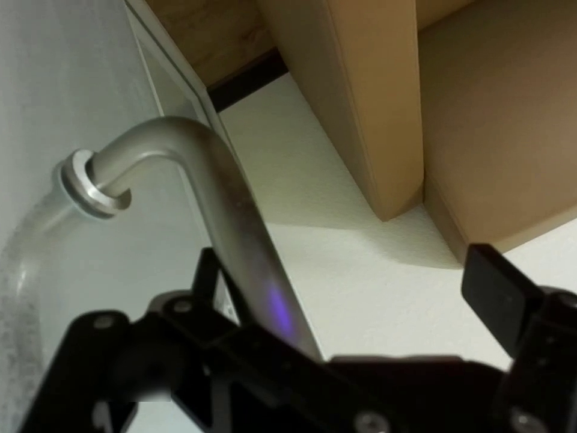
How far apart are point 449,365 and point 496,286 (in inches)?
2.16

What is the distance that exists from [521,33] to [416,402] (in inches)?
36.33

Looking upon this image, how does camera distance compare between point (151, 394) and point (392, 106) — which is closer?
point (151, 394)

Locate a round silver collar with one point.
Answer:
[87, 184]

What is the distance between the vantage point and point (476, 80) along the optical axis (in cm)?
82.4

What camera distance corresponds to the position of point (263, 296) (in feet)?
0.443

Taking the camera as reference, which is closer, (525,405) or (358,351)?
(525,405)

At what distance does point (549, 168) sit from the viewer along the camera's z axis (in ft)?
2.504

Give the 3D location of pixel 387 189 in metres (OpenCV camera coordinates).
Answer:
(0.181, -0.050, 0.815)

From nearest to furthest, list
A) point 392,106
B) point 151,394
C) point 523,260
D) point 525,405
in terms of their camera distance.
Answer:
1. point 525,405
2. point 151,394
3. point 392,106
4. point 523,260

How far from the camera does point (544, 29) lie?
824 mm

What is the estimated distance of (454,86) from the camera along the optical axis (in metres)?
0.829

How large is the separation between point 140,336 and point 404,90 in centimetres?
55.4

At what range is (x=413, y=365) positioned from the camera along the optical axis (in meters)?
0.096

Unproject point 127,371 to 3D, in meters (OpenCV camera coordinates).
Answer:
(-0.040, 0.038, 0.107)

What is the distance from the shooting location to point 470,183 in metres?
0.783

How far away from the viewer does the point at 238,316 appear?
0.451ft
